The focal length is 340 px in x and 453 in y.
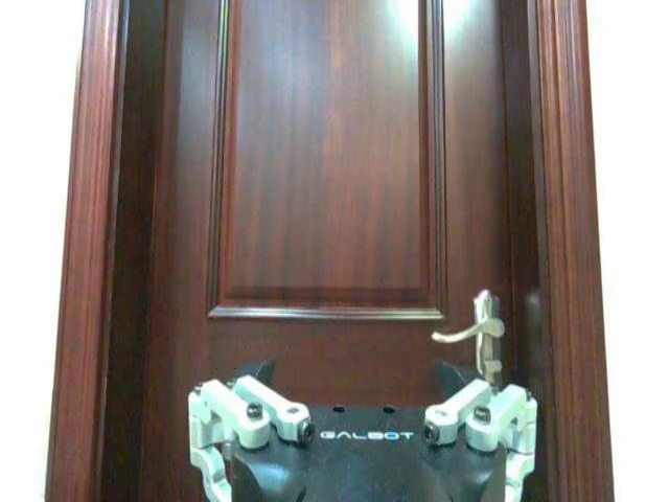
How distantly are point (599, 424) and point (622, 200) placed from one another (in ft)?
0.82

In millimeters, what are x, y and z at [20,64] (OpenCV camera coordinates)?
(-599, -265, 636)

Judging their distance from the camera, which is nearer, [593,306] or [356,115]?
[593,306]

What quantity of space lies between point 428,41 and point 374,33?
0.345 ft

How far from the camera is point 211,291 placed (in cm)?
65.4

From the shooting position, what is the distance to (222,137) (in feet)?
2.24

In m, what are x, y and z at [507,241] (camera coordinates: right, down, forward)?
(0.301, -0.017, 0.612)

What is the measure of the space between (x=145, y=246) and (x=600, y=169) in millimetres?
784

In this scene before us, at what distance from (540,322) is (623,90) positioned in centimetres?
30.1

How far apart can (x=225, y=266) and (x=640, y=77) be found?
73.5cm

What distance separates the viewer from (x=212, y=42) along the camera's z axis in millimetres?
702

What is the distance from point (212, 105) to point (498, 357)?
65.0cm

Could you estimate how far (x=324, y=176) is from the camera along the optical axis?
658 mm

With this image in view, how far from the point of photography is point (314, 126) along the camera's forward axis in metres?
0.67

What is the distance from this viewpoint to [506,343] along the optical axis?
0.59 metres

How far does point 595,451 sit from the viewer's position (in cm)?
46.7

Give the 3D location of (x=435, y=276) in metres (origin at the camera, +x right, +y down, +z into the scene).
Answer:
(0.174, 0.031, 0.622)

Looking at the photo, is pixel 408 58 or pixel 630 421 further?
pixel 408 58

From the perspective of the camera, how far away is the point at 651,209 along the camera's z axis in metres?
0.51

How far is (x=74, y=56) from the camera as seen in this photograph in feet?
2.06
